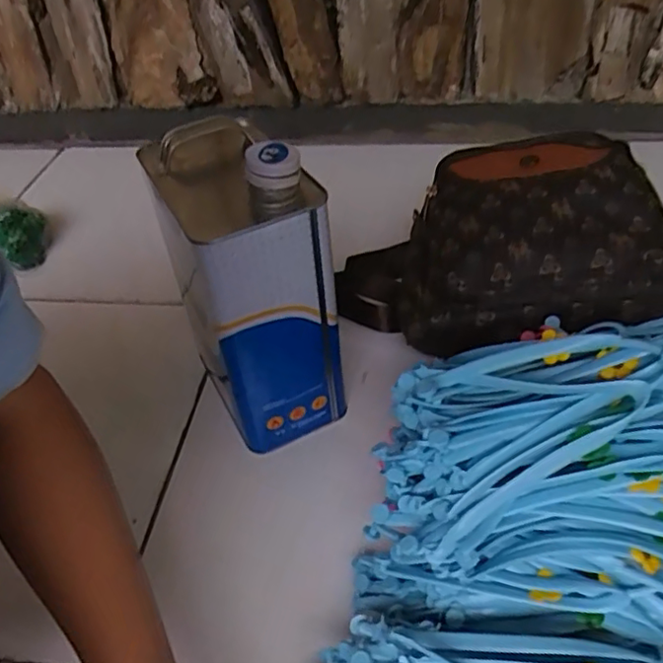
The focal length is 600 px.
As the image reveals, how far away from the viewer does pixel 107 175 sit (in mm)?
1027

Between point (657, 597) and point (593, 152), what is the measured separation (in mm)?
419

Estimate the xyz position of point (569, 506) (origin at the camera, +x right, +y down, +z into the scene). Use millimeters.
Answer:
(152, 111, 384)

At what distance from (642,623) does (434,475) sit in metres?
0.15

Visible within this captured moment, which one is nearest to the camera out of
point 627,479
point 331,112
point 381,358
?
point 627,479

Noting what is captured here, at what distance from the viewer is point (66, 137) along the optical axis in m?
1.00

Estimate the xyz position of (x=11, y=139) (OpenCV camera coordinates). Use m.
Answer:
(-0.532, -0.319, 1.002)

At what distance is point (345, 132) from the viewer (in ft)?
3.06

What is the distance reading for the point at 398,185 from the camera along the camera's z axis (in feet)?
3.17

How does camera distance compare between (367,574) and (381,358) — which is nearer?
(367,574)

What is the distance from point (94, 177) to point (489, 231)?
0.75 m

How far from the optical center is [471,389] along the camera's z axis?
420mm

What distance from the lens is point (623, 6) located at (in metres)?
0.78

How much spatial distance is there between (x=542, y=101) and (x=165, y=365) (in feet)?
2.19

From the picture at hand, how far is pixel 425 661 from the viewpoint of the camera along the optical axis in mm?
358

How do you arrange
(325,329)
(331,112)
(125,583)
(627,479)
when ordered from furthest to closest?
(331,112) > (325,329) > (627,479) > (125,583)

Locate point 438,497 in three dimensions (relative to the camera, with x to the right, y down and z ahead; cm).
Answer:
(7.1, 11.1, 40.2)

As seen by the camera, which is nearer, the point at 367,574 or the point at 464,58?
the point at 367,574

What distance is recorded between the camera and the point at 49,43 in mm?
910

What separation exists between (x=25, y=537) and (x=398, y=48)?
778 mm

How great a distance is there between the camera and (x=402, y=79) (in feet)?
2.88

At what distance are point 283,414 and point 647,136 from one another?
728mm

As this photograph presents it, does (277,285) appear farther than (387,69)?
No
